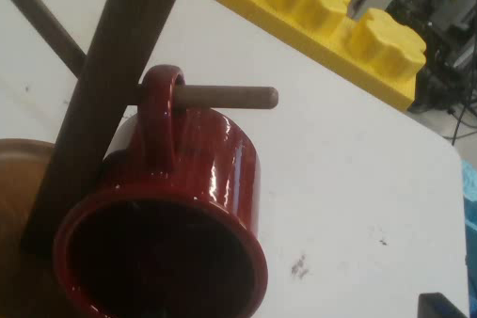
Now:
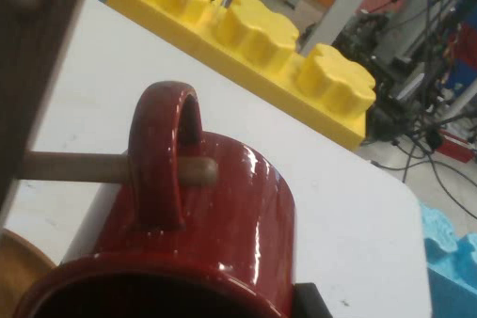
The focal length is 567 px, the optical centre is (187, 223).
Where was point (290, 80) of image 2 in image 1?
[340, 43]
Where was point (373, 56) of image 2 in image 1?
[430, 23]
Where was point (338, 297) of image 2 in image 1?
[376, 237]
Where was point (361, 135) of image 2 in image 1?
[411, 98]
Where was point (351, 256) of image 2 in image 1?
[391, 203]
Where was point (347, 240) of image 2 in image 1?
[389, 189]
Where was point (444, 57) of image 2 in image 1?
out of view
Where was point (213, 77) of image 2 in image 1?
[267, 40]
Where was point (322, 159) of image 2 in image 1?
[368, 116]
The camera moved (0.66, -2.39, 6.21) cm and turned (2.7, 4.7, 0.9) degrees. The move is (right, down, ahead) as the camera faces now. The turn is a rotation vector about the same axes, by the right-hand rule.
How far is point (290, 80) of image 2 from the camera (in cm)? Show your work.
In image 1: (340, 43)
Lens distortion: small
Corrected for the turn = (340, 43) rotated by (-2.7, -4.7, -0.9) degrees = (287, 73)
Shift in y = 73 − 80 = -7 px, too small to triangulate
Depth ≈ 89.6 cm
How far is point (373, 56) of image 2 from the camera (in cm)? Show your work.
In image 1: (430, 23)
Lens distortion: small
Corrected for the turn = (430, 23) rotated by (-2.7, -4.7, -0.9) degrees = (371, 55)
Shift in x = 371 − 373 = -2 px, too small to triangulate
Depth ≈ 199.3 cm
